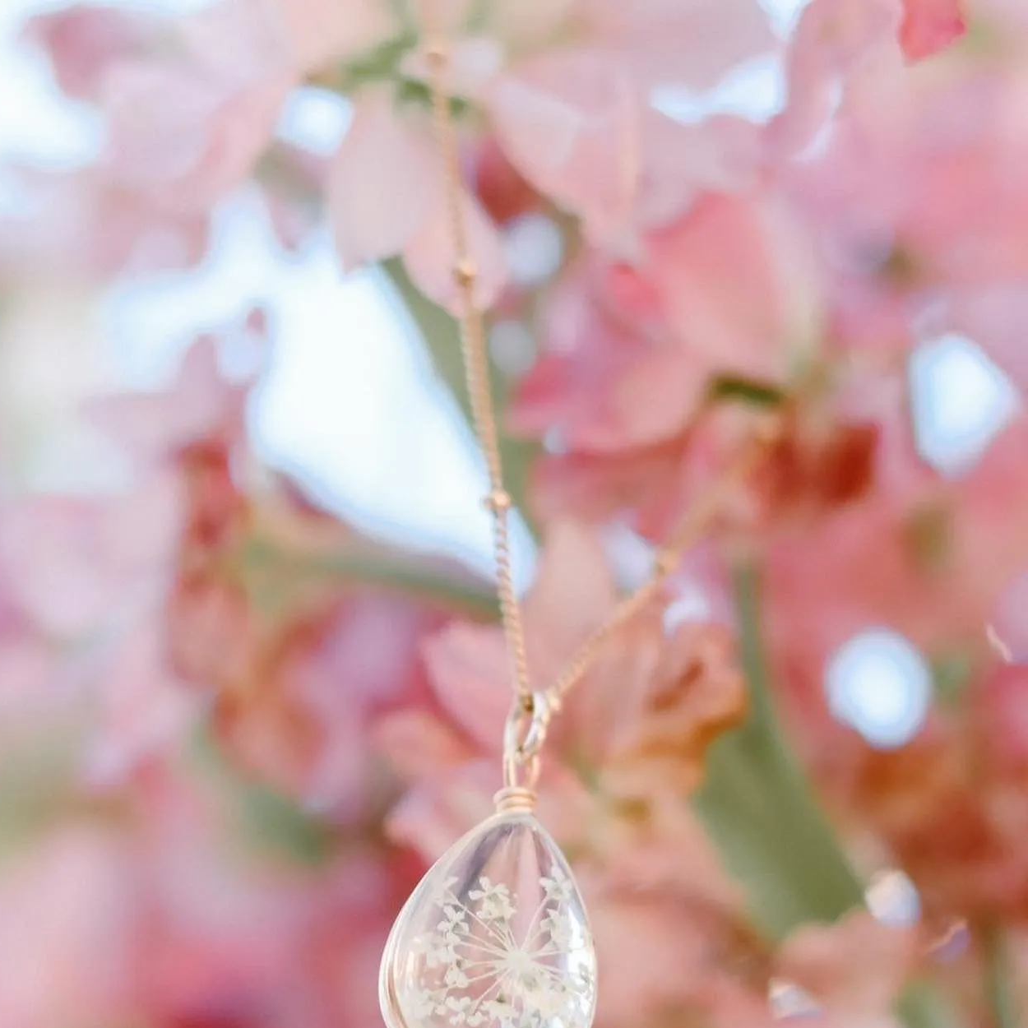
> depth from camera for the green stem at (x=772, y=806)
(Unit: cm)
21.4 cm
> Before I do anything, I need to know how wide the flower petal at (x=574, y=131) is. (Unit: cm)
1.5 cm
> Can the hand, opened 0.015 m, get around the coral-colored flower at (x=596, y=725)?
No
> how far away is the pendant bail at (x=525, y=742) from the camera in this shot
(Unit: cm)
20.4 cm
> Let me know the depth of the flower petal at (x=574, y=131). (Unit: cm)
20.2 cm
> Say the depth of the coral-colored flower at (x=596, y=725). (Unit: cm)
21.0 cm
